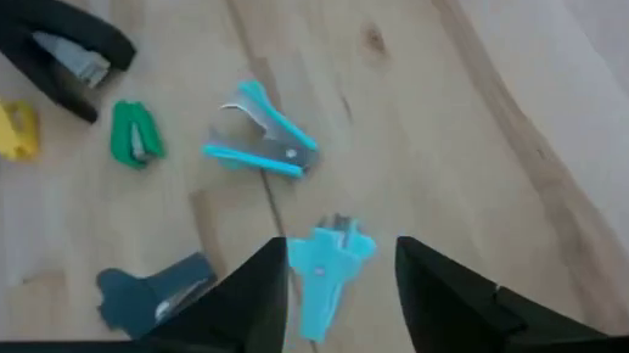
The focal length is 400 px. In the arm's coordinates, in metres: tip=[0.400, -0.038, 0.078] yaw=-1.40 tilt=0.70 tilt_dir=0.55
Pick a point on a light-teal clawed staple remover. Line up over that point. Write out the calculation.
Light-teal clawed staple remover: at (329, 267)
Spot straight below the gripper: (388, 281)
Gap right in the picture ~ -0.020 m
Gap up in the picture ~ 0.004 m
Picture right, in the arm's axes = (cos(yaw), sin(yaw)) = (cos(-1.40), sin(-1.40)) = (0.170, -0.985)
Picture up, in the arm's axes = (-sin(yaw), cos(yaw)) = (0.985, 0.170)
Move = gap right * picture right + gap up * picture up = -0.020 * (0.170, -0.985) + 0.004 * (0.985, 0.170) = (0.001, 0.020) m
Target = tip + move = (0.400, -0.038) + (0.001, 0.020) = (0.401, -0.018) m
Length of the move = sqrt(0.001**2 + 0.020**2) = 0.02002 m
Lined up before moving (within 0.02 m)? 0.02002 >= 0.02, so no
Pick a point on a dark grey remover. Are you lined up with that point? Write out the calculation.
Dark grey remover: at (151, 295)
Spot straight below the gripper: (388, 281)
Gap right in the picture ~ -0.101 m
Gap up in the picture ~ -0.007 m
Picture right, in the arm's axes = (cos(yaw), sin(yaw)) = (cos(-1.40), sin(-1.40)) = (0.170, -0.985)
Picture up, in the arm's axes = (-sin(yaw), cos(yaw)) = (0.985, 0.170)
Move = gap right * picture right + gap up * picture up = -0.101 * (0.170, -0.985) + (-0.007) * (0.985, 0.170) = (-0.024, 0.098) m
Target = tip + move = (0.400, -0.038) + (-0.024, 0.098) = (0.376, 0.060) m
Length of the move = sqrt((-0.024)**2 + 0.098**2) = 0.101 m
Lined up (within 0.02 m)? 0.101 >= 0.02, so no
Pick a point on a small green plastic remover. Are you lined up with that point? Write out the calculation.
Small green plastic remover: at (133, 134)
Spot straight below the gripper: (388, 281)
Gap right in the picture ~ -0.139 m
Gap up in the picture ~ 0.083 m
Picture right, in the arm's axes = (cos(yaw), sin(yaw)) = (cos(-1.40), sin(-1.40)) = (0.170, -0.985)
Picture up, in the arm's axes = (-sin(yaw), cos(yaw)) = (0.985, 0.170)
Move = gap right * picture right + gap up * picture up = -0.139 * (0.170, -0.985) + 0.083 * (0.985, 0.170) = (0.058, 0.151) m
Target = tip + move = (0.400, -0.038) + (0.058, 0.151) = (0.458, 0.113) m
Length of the move = sqrt(0.058**2 + 0.151**2) = 0.162 m
Lined up (within 0.02 m)? 0.162 >= 0.02, so no
